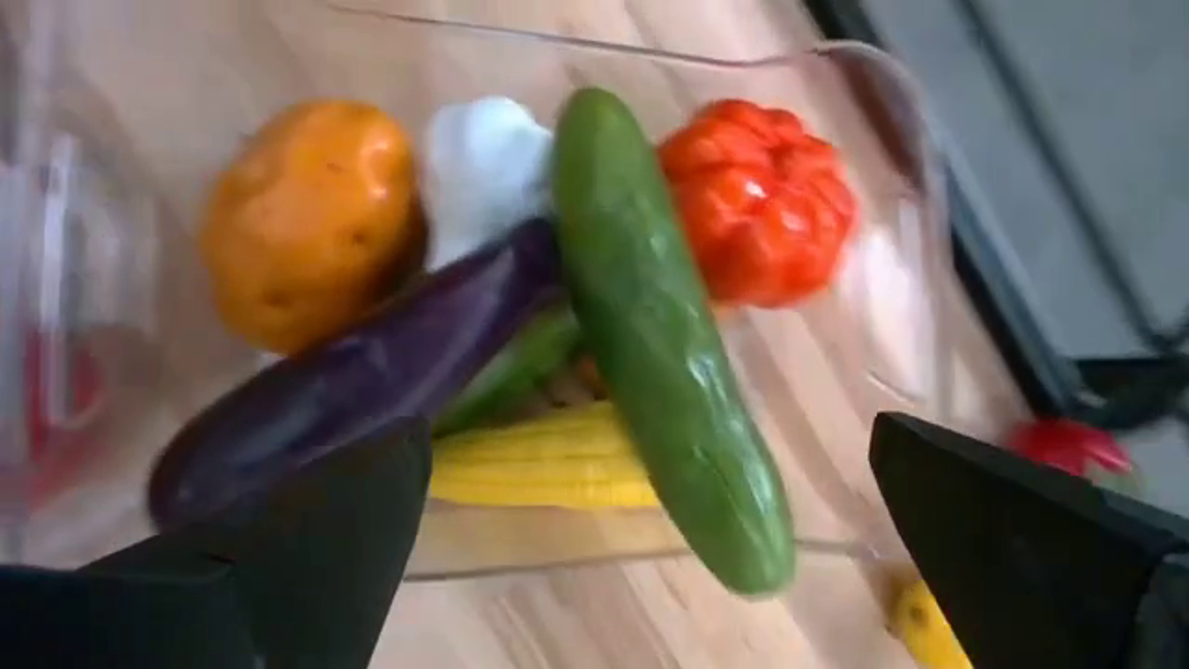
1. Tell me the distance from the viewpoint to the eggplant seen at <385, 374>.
About 17.6 centimeters.
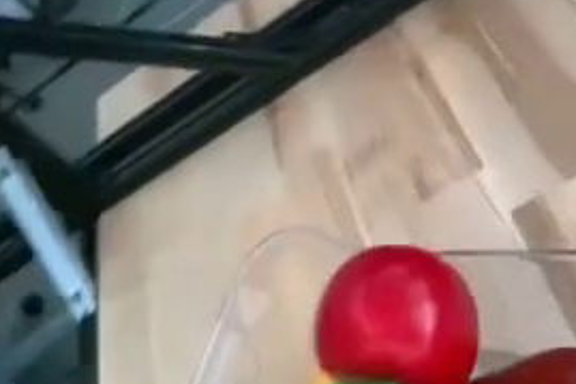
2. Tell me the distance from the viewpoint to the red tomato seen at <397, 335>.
About 27.1 centimeters.
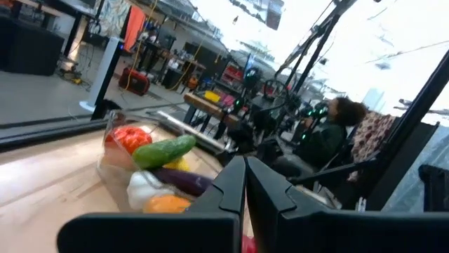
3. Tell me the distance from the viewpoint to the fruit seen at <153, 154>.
About 36.3 centimeters.
